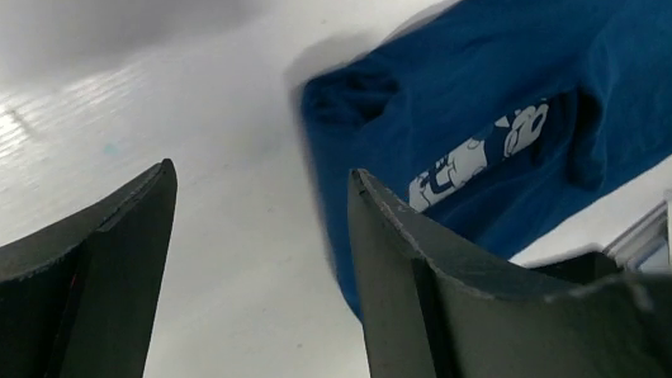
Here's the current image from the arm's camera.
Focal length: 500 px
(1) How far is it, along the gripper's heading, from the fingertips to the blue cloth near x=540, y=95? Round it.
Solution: 12cm.
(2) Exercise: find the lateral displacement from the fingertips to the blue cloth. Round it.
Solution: Right: 16cm.
